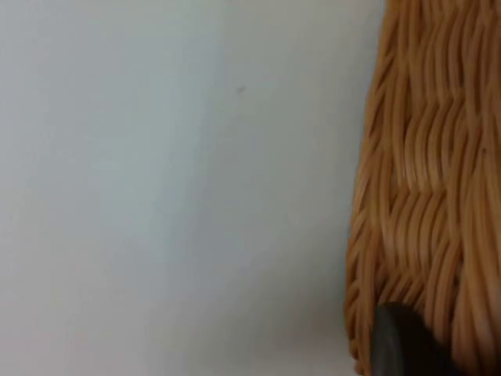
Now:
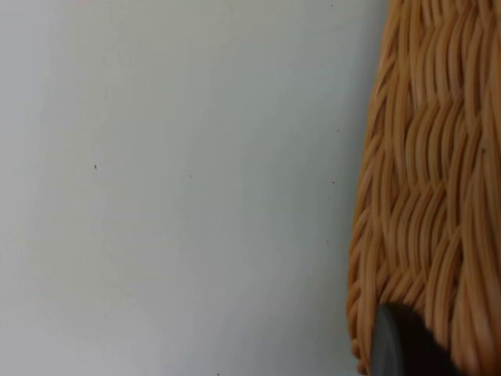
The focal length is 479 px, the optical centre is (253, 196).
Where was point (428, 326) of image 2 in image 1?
on the gripper
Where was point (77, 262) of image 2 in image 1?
out of view
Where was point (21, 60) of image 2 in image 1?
out of view
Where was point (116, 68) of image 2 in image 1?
out of view
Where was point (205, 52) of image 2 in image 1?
out of view
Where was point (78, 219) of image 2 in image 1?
out of view
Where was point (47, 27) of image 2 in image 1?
out of view
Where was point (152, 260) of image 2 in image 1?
out of view
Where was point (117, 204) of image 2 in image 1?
out of view
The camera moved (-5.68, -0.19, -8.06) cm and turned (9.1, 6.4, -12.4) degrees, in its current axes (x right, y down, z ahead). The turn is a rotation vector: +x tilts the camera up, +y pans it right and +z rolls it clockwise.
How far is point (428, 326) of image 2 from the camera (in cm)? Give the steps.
Same point in image 1: it moves with the camera, so can't triangulate
Estimated depth ≈ 10.0 cm
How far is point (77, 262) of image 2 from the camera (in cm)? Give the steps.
Same point in image 1: out of view, so can't triangulate
Estimated depth ≈ 16.7 cm
